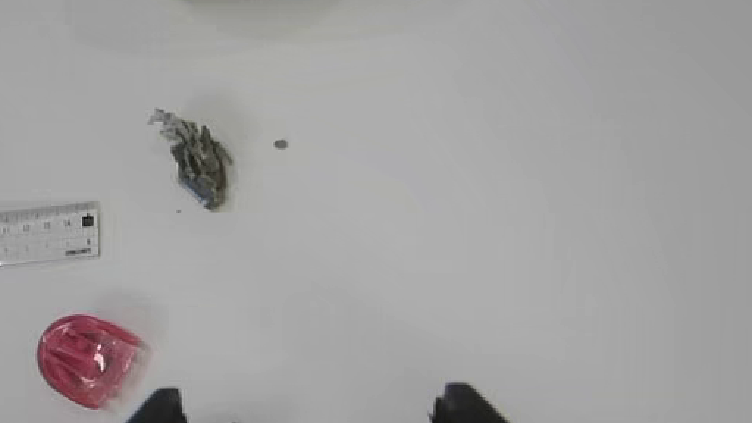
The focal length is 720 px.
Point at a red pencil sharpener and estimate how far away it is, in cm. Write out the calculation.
Pixel: (85, 356)
Opposite edges: (45, 333), (124, 380)
Apparent size = √((124 − 45)² + (380 − 333)²) = 92 px
True size ≈ 4.3 cm
Depth = focal length × true size / apparent size = 720 × 4.3 / 92 = 33.7 cm
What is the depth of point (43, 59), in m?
0.388
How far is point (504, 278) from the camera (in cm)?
31.9
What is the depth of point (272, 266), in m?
0.338
